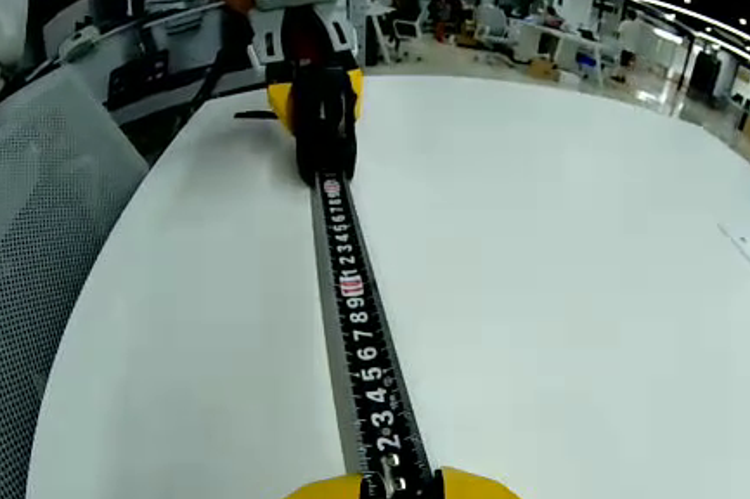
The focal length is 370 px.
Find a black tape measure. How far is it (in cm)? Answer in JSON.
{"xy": [381, 439], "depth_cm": 12.4}
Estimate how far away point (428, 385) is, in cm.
15.5
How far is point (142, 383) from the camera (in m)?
0.141
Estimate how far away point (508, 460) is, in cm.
13.2
